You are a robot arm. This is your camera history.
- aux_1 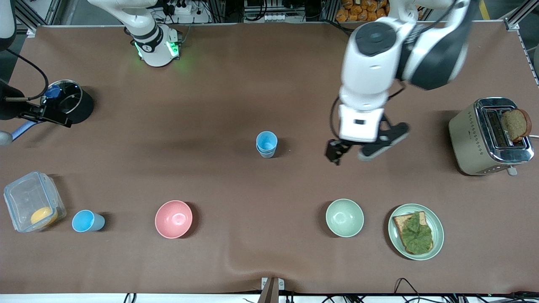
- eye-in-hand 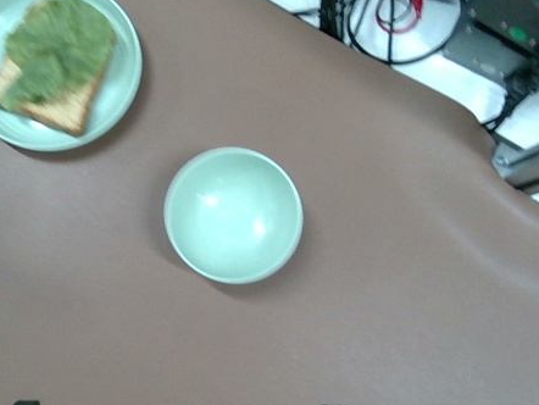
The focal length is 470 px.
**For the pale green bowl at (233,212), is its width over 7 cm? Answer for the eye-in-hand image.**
yes

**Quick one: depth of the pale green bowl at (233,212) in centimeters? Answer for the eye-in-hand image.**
51.4

